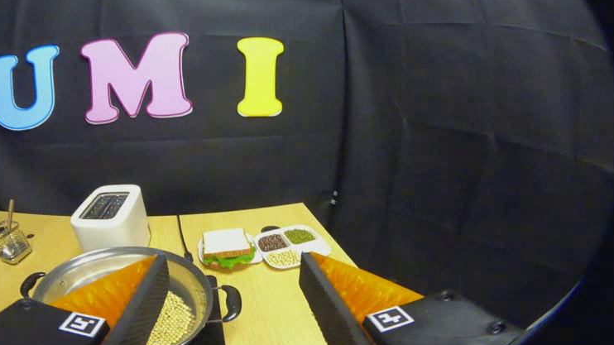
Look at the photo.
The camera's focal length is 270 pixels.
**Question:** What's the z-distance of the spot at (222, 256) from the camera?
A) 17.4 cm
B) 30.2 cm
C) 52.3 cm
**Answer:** C) 52.3 cm

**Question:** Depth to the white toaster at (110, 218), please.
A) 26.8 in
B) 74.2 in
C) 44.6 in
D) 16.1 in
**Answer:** D) 16.1 in

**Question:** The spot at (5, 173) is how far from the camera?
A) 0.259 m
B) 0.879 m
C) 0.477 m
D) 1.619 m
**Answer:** C) 0.477 m

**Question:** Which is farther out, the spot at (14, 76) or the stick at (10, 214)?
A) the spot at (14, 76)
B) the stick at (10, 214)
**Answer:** A) the spot at (14, 76)

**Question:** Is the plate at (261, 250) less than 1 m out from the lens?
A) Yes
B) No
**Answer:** A) Yes

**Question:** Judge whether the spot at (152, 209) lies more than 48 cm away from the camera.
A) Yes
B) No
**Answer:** A) Yes

